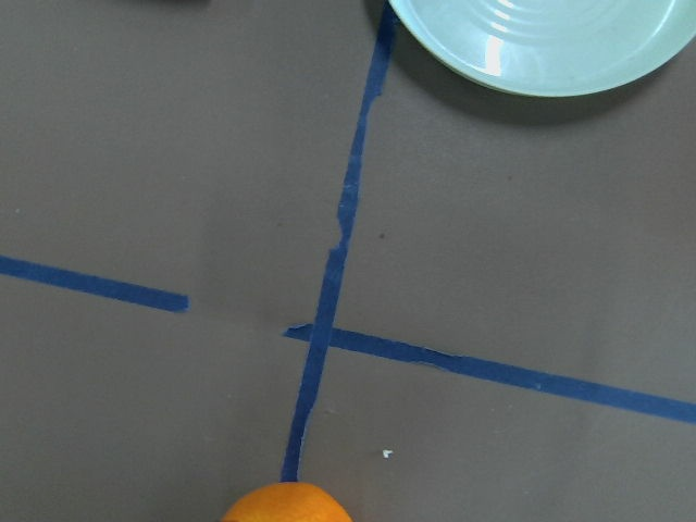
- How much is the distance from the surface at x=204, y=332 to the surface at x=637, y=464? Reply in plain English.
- Estimated: 9.1 inches.
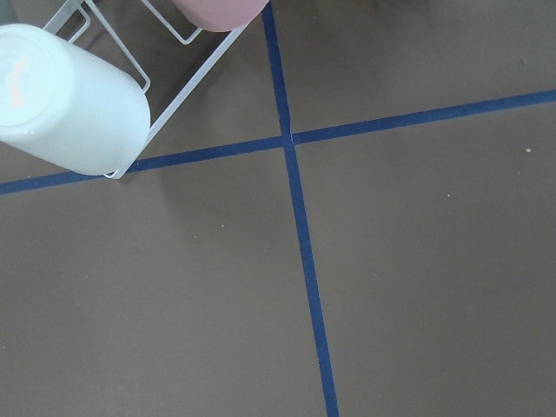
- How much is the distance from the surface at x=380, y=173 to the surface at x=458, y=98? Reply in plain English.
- Estimated: 3.6 inches.
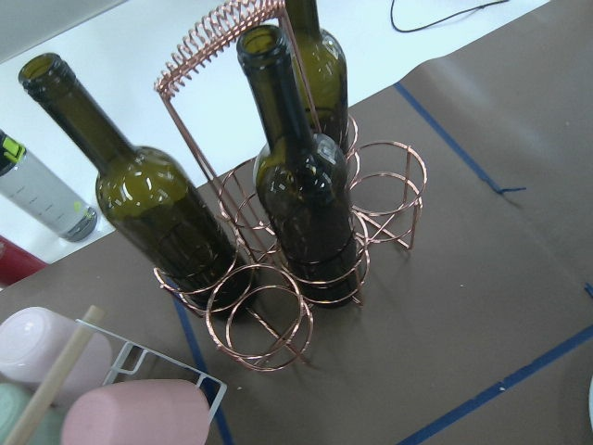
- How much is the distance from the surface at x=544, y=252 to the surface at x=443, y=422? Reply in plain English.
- Estimated: 7.8 inches.
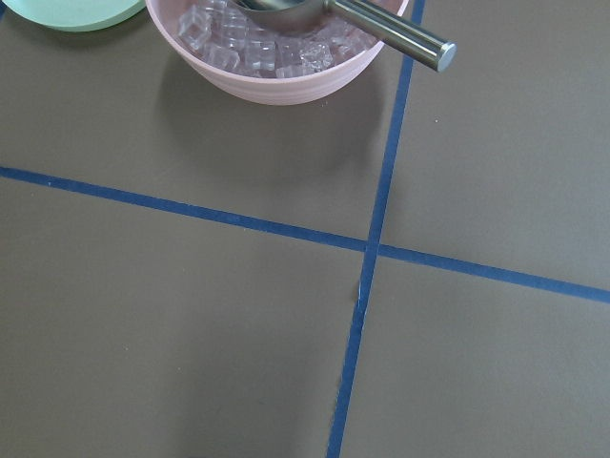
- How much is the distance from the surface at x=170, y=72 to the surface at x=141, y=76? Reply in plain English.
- Estimated: 1.1 inches.
